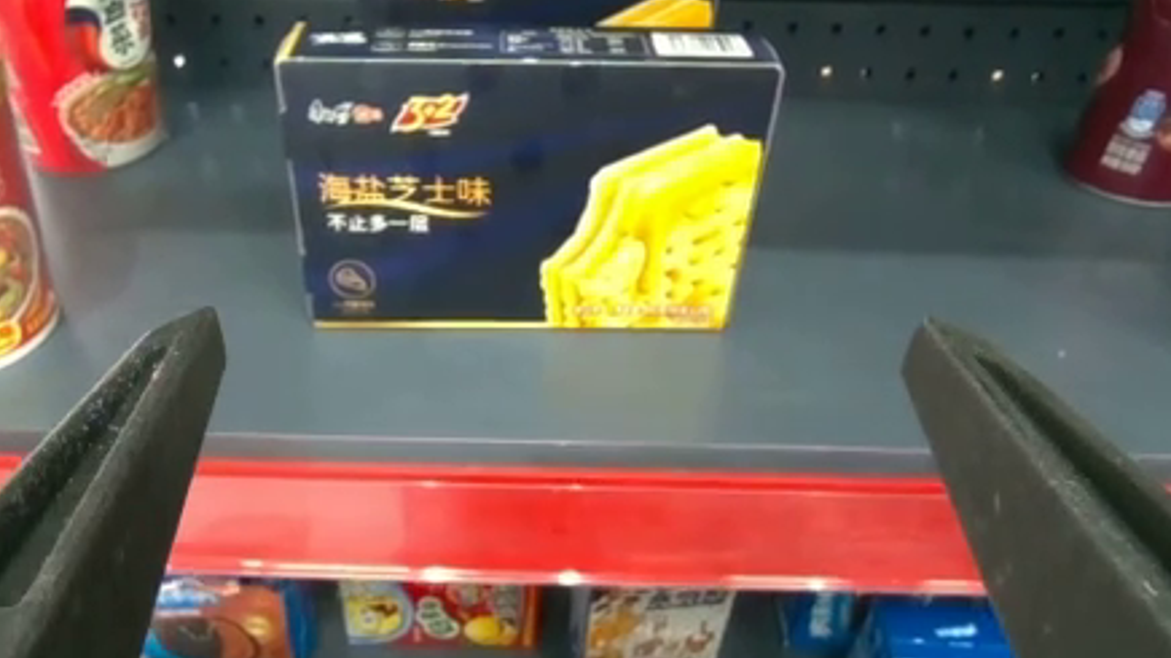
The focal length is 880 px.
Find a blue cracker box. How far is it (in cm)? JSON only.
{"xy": [527, 162], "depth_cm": 29.2}
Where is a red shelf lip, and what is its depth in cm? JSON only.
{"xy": [329, 519], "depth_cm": 29.1}
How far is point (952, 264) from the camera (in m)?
0.367
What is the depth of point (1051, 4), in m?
0.489
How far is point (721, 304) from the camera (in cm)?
32.1
